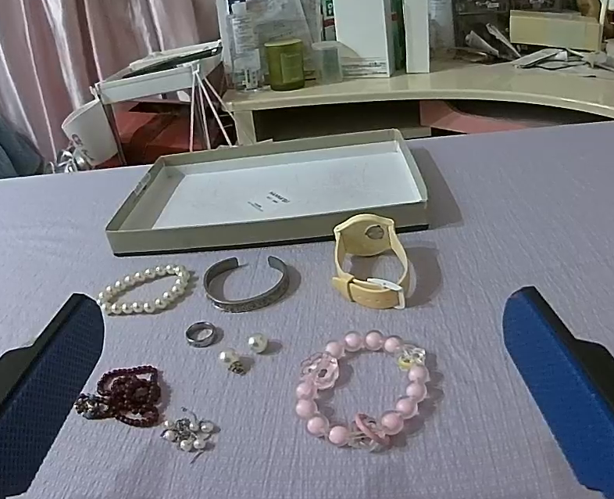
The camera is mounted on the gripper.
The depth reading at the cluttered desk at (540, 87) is 76.1 cm.
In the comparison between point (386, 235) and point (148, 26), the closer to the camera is point (386, 235).
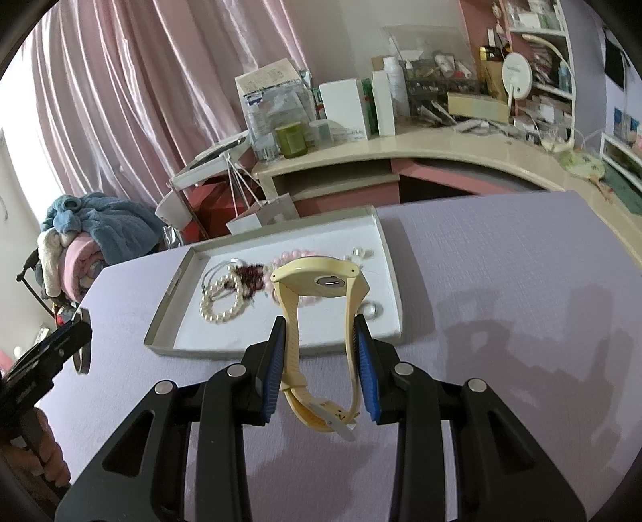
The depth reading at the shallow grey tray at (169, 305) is 29.4 cm.
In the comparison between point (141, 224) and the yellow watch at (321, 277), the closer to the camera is the yellow watch at (321, 277).
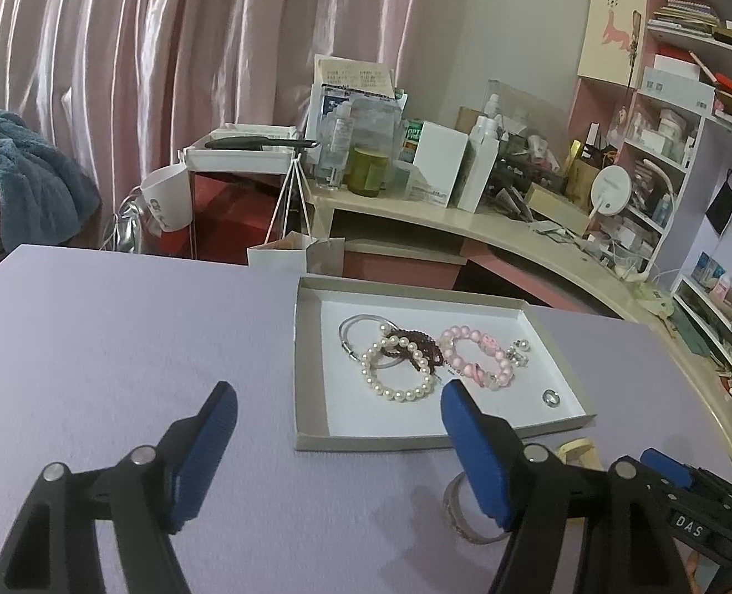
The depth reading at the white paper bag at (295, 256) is 60.6 cm.
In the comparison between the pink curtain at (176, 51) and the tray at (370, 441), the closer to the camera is the tray.
